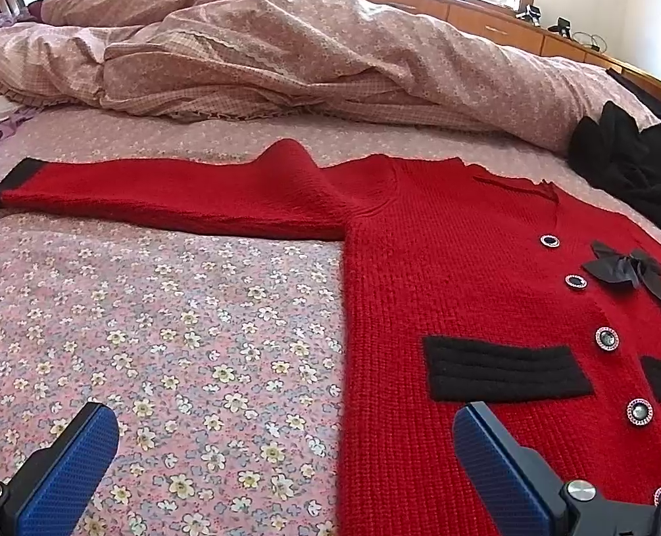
> Where in the image do you see the bed, and how far from the camera (in mm)?
<155, 348>, 212 millimetres
> How much distance separates the camera from the surface at <367, 455>? Roughly is fine.
About 177 millimetres.
